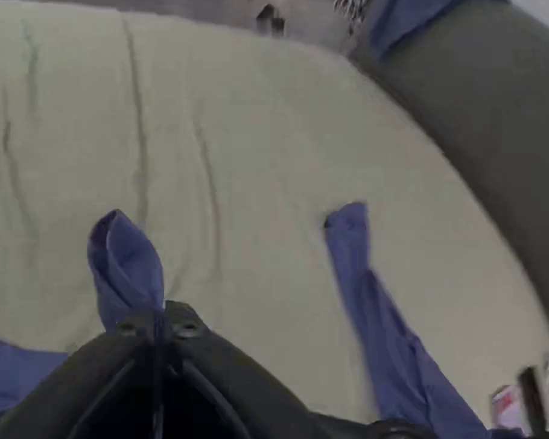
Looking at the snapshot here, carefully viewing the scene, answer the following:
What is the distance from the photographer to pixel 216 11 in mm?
2930

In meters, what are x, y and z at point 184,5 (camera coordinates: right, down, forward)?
(-0.742, -2.028, 2.747)

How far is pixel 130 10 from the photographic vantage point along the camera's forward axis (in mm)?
2229

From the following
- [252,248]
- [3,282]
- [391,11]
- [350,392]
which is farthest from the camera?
[391,11]

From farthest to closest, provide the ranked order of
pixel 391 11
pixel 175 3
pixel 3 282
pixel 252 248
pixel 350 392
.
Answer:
pixel 175 3
pixel 391 11
pixel 252 248
pixel 350 392
pixel 3 282

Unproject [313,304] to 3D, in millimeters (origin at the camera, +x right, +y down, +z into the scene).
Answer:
(58, 116, 478)

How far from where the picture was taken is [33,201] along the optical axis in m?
0.36

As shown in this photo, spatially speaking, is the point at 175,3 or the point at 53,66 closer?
the point at 53,66

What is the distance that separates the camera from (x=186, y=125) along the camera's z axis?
1.986 ft

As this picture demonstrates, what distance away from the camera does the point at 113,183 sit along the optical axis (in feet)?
1.47

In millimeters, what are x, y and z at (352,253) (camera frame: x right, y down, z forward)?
(129, 57, 567)

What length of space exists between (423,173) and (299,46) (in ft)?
2.30

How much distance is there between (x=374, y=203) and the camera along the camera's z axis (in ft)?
2.29

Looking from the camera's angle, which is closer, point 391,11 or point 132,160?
point 132,160

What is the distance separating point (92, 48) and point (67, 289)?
62.4 centimetres

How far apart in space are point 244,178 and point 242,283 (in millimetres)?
198

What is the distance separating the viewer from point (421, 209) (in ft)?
2.52

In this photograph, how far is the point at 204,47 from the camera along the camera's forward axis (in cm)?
88.4

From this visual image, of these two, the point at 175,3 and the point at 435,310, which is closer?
the point at 435,310

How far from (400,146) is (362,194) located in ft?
1.11

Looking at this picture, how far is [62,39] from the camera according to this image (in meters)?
0.64

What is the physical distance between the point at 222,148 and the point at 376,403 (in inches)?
18.84

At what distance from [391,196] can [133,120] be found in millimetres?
558
